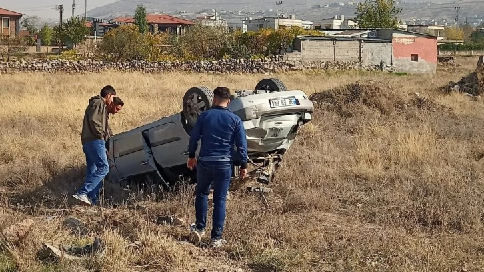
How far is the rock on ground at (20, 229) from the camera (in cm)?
504.3
